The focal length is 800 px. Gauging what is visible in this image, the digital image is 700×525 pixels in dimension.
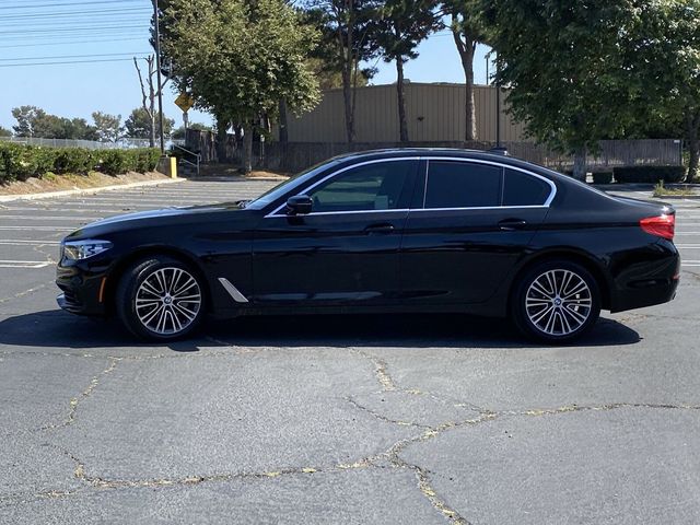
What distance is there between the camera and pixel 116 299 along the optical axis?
6688 millimetres

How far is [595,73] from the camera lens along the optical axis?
33031 millimetres

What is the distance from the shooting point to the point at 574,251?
680cm

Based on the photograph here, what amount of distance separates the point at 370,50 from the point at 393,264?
46163 millimetres

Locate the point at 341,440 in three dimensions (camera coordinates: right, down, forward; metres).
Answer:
(-0.05, 1.04, 4.67)

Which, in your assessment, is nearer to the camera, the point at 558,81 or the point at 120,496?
the point at 120,496

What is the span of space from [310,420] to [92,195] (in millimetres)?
23709

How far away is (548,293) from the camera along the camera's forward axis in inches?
269

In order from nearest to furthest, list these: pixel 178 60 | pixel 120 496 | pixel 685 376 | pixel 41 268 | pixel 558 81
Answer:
pixel 120 496
pixel 685 376
pixel 41 268
pixel 558 81
pixel 178 60

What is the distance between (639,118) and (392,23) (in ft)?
61.8

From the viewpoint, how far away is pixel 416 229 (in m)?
6.72

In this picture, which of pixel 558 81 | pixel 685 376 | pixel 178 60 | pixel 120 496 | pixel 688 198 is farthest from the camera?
pixel 178 60

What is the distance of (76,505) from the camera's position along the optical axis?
382 centimetres

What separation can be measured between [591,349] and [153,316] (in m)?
3.71

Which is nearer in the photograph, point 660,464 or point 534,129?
point 660,464

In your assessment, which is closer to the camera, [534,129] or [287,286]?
[287,286]

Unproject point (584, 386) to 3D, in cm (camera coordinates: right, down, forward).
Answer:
(169, 89, 573)

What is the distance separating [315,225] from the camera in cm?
668

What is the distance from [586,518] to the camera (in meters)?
3.73

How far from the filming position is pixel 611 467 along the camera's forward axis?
4.32m

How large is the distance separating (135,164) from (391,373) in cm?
3265

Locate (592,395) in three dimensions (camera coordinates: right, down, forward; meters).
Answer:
(1.68, 0.92, 5.54)

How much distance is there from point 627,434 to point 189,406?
2.75 m
